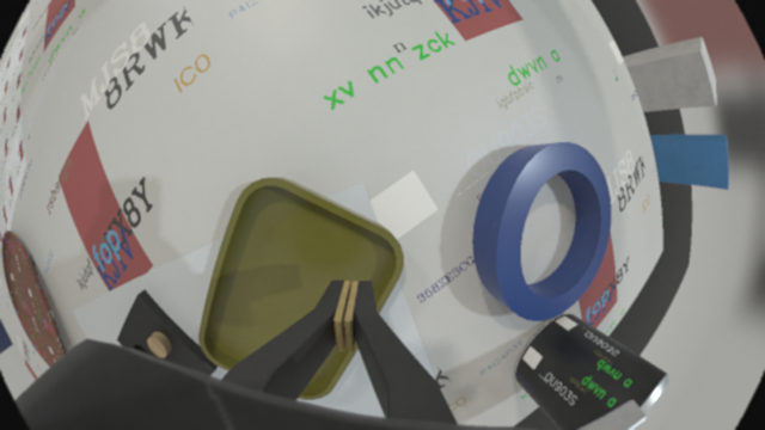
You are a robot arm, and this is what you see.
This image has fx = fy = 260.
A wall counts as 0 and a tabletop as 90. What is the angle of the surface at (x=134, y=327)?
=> Approximately 90 degrees.
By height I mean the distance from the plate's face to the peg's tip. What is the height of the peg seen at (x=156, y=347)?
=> Approximately 0.007 m.
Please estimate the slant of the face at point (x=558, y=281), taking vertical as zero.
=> Approximately 0 degrees.
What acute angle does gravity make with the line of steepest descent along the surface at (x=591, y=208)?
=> Approximately 0 degrees.
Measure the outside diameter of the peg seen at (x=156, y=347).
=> Approximately 0.015 m.
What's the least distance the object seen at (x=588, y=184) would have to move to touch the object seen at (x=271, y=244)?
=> Approximately 0.043 m.
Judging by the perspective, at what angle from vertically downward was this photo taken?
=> Approximately 13 degrees.
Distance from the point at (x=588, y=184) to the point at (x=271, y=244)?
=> Approximately 0.183 m.
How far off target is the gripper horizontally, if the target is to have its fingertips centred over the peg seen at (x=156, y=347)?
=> Approximately 0.132 m.
